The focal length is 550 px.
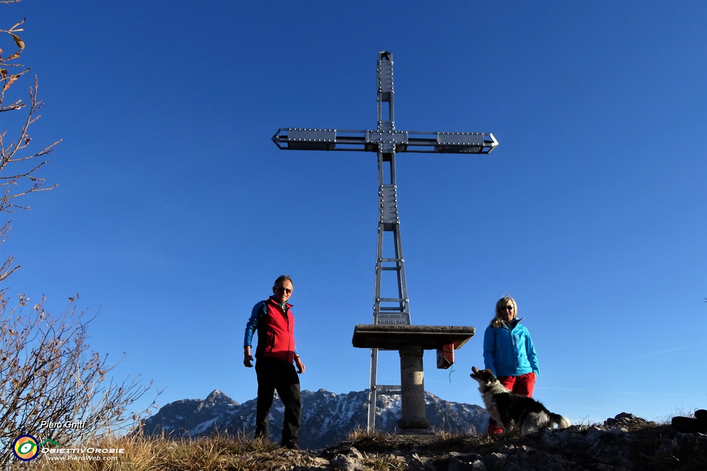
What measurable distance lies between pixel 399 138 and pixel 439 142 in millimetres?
1017

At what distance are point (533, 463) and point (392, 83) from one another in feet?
35.6

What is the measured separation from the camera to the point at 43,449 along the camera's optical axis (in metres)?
4.84

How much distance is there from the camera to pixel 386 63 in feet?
46.0

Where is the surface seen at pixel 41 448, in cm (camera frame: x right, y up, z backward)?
(-277, -189, -486)

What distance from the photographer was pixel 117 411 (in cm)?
534

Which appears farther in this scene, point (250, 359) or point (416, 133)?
point (416, 133)

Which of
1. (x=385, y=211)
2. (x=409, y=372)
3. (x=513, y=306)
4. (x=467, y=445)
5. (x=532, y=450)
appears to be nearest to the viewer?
(x=532, y=450)

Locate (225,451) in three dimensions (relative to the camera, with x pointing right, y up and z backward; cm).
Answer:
(-125, -212, -537)

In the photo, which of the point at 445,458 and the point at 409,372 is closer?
the point at 445,458

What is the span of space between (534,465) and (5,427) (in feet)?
14.5

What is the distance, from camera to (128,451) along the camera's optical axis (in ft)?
16.0

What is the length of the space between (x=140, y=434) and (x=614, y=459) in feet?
14.0

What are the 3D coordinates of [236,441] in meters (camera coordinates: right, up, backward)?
(-1.22, -2.15, -5.71)

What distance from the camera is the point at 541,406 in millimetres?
5492

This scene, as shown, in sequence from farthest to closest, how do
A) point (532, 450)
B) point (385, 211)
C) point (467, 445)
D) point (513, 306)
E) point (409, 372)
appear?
point (385, 211), point (409, 372), point (513, 306), point (467, 445), point (532, 450)

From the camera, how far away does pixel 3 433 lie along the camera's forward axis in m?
4.65

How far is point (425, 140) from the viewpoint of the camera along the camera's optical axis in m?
13.1

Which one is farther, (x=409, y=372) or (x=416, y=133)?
(x=416, y=133)

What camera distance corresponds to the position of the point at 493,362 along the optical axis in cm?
645

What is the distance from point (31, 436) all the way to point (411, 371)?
4825 mm

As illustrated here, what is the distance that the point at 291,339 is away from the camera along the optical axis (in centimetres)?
642

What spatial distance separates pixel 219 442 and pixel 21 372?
6.35 ft
